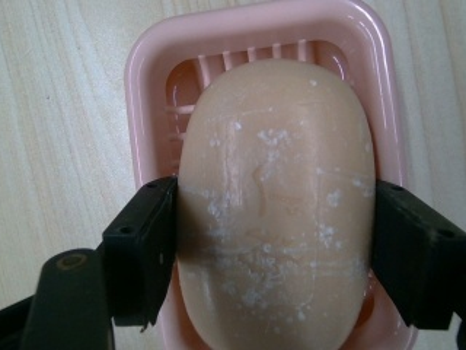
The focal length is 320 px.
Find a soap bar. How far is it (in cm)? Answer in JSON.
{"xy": [275, 171], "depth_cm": 7.0}
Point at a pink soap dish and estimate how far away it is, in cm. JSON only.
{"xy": [328, 32], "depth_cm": 9.8}
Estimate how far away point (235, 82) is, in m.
0.077
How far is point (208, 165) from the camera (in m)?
0.074
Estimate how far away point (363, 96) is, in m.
0.100
